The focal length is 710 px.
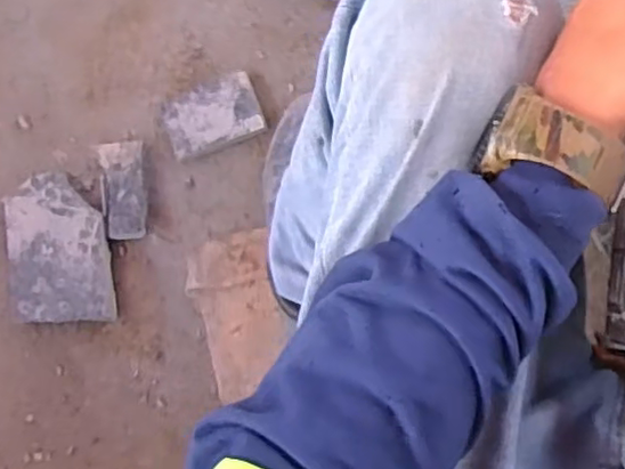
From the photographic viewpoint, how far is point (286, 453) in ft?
0.91

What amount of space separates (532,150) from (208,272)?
59.1 centimetres

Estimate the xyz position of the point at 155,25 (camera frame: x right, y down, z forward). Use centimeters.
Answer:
(-19.6, -26.3, 88.0)

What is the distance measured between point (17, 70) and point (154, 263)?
304 mm

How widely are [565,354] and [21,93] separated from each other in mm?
743

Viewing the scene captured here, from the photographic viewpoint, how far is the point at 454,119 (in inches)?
13.89

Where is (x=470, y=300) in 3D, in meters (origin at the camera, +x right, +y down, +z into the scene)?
(0.066, 0.027, 0.301)

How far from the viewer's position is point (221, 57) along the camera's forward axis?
88.7 cm

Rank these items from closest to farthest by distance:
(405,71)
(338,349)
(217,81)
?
(338,349)
(405,71)
(217,81)

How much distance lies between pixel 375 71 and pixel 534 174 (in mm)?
108

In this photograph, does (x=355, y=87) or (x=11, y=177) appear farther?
(x=11, y=177)

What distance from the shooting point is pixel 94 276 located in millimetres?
841

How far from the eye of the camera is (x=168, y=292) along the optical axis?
0.85 m

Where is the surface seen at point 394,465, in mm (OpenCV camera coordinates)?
(32, 89, 287)

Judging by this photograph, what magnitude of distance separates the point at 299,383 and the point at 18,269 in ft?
2.11

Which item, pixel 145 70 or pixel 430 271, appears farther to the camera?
pixel 145 70

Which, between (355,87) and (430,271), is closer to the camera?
(430,271)

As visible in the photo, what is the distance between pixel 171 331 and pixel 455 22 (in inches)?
23.32

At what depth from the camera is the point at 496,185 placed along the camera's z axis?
0.32 metres

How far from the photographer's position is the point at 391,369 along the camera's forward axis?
292 mm

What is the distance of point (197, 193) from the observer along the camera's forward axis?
0.87 metres

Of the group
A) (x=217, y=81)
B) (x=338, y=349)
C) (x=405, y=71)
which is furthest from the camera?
(x=217, y=81)

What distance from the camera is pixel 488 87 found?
350mm
